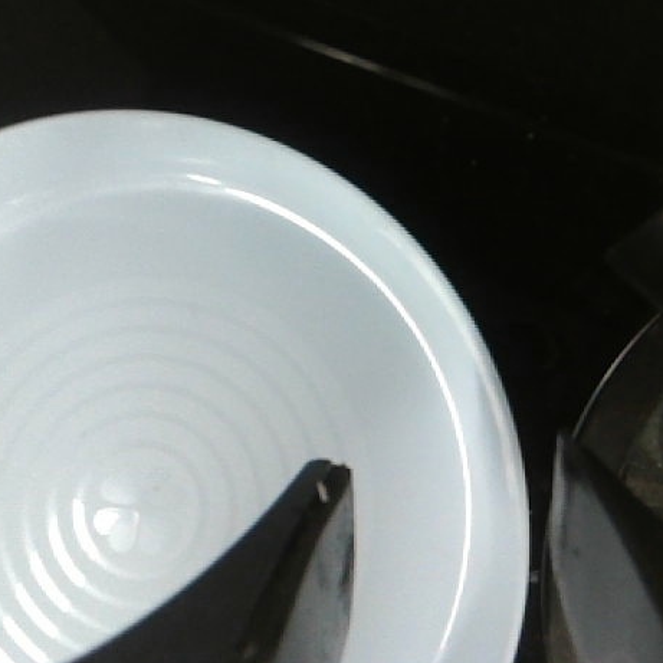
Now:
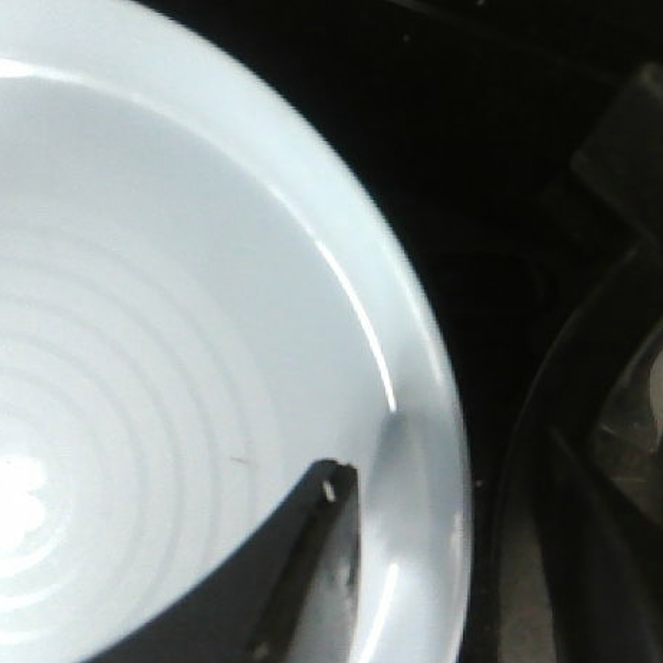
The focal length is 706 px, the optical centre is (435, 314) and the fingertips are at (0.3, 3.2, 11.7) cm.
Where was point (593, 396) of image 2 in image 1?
[624, 440]
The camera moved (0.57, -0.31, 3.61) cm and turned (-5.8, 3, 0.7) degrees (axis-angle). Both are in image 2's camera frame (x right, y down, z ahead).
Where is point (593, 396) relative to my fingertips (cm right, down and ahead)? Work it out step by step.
Match in image 1: (624, 440)
Lens distortion: small
With the camera's turn undone = (624, 440) rotated by (5.8, -3, -0.7) degrees = (584, 364)
Disparity in y = 364 - 396 = -32 px
Pixels from centre = 364 - 314 = 50 px
Depth = (focal length · move down - pixels from centre · move ahead) / disparity = (706 · (-0.31) - 50 · 3.61) / (-32) = (-218.86 - 180.5) / (-32) = -399.36 / (-32) = 12.5 cm
Right of the camera = (x - centre x) · depth / focal length = (593 - 435) · 12.5 / 706 = 2.8 cm
Down from the camera = (y - centre y) · depth / focal length = (396 - 314) · 12.5 / 706 = 1.5 cm
From the fingertips = (right, down, depth) - fingertips = (2.8, 1.5, 12.5) - (0.3, 3.2, 11.7) = (2.5, -1.7, 0.8) cm
Would the fingertips close on that exact spot? maybe
